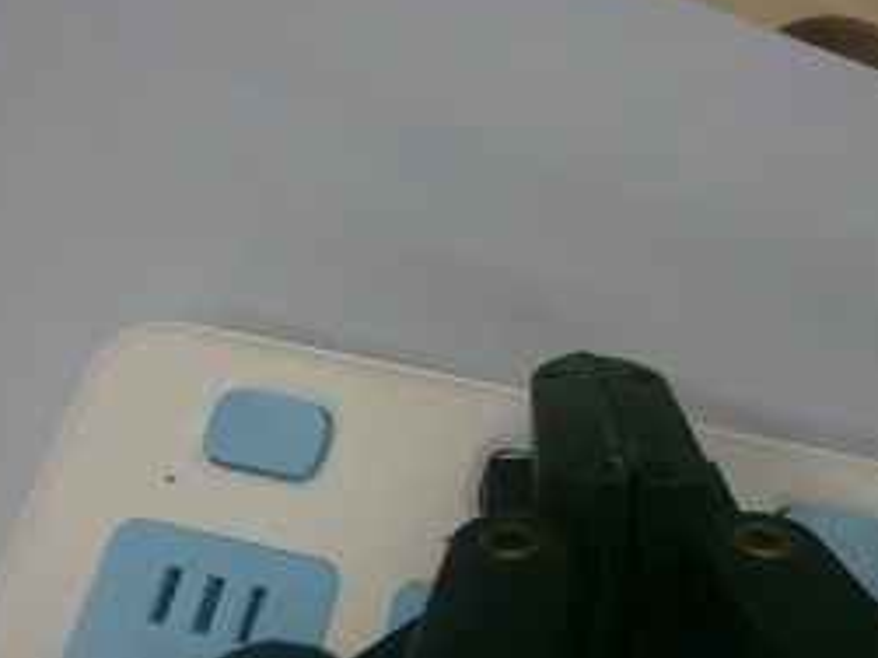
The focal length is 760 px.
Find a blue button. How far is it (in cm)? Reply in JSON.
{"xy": [267, 435], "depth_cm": 11.2}
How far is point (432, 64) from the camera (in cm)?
17.8
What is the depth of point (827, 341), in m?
0.152
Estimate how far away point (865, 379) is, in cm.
14.9
